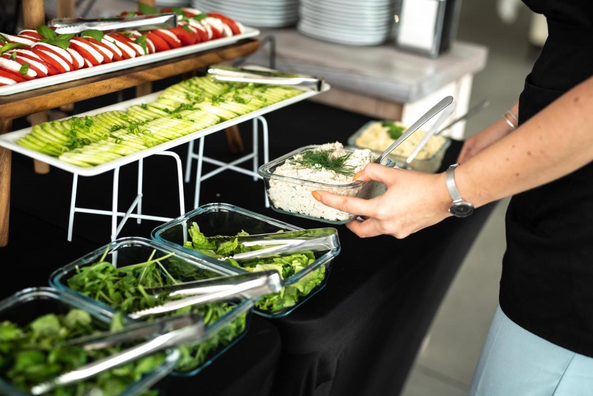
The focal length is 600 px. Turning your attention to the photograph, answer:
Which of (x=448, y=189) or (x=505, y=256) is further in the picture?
(x=505, y=256)

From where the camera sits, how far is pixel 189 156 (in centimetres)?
147

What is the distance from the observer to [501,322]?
40.4 inches

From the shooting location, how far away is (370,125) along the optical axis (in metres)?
1.67

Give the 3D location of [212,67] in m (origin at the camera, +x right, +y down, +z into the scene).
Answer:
(-0.20, -0.31, 1.43)

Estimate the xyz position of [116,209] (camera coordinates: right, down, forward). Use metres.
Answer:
(-0.32, 0.02, 1.05)

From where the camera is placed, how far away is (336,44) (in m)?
2.32

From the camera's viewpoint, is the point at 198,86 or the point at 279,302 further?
the point at 198,86

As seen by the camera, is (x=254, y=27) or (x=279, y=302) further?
(x=254, y=27)

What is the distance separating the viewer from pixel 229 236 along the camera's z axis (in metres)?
1.02

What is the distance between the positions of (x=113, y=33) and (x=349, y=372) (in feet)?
2.91

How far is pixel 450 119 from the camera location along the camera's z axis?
2396mm

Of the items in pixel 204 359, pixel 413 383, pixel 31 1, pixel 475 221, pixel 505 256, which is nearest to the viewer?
pixel 204 359

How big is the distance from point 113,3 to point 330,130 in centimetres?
120

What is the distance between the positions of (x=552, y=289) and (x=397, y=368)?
0.66 m

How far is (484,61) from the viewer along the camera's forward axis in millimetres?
2510

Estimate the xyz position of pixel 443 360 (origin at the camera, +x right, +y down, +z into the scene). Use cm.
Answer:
(56, 62, 227)

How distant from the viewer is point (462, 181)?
853mm

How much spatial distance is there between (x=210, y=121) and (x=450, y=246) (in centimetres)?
66

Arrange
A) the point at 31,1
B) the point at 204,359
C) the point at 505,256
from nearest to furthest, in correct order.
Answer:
the point at 204,359 < the point at 505,256 < the point at 31,1

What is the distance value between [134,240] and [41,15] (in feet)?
2.30

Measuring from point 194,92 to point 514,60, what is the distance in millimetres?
5351

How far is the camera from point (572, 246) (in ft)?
2.96
